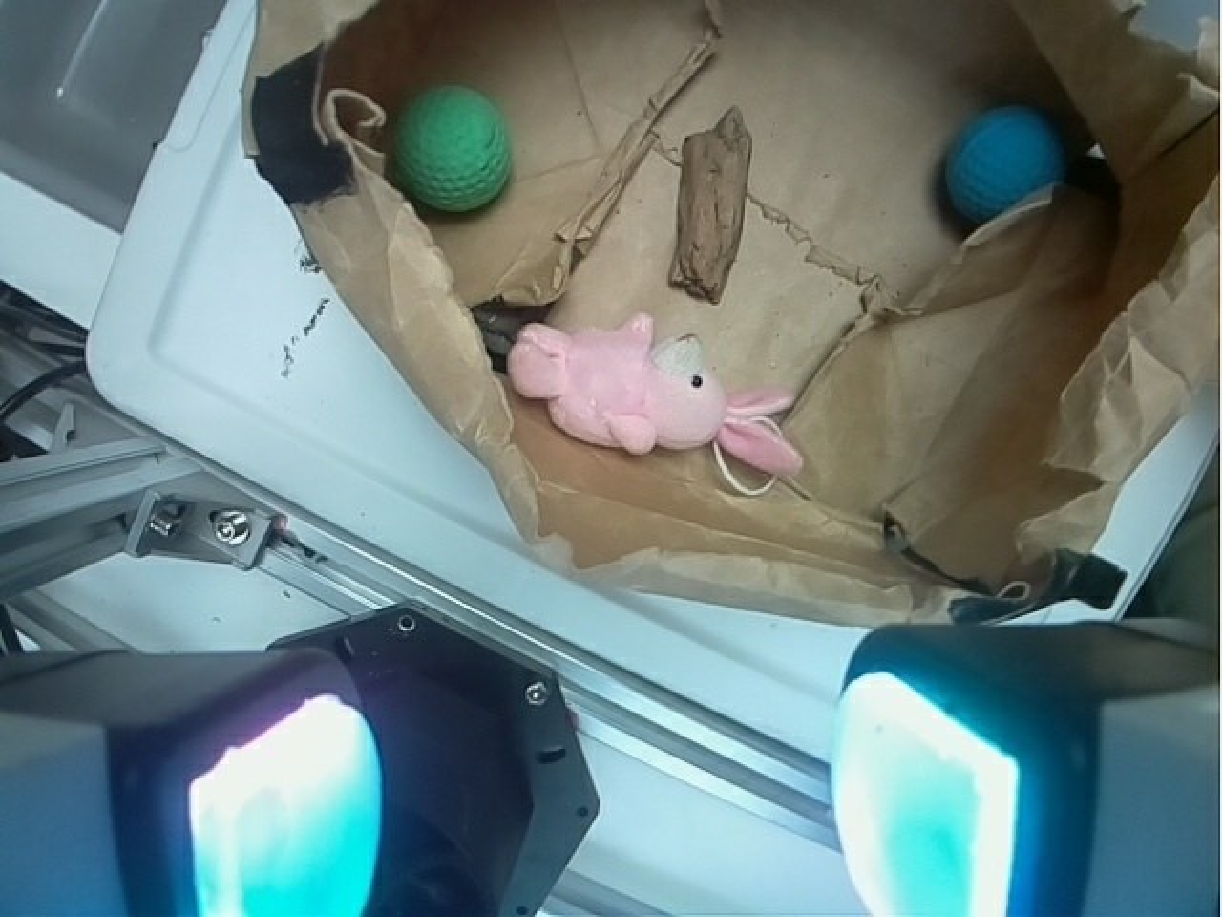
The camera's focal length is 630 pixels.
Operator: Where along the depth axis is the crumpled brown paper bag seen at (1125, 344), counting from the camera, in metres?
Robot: 0.145 m.
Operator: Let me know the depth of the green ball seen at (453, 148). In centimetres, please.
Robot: 19.7 cm.
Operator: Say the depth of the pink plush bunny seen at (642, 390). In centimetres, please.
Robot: 21.4 cm.
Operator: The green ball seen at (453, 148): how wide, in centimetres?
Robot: 3.8 cm.
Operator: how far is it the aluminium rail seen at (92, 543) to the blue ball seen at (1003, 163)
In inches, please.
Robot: 13.1 in.
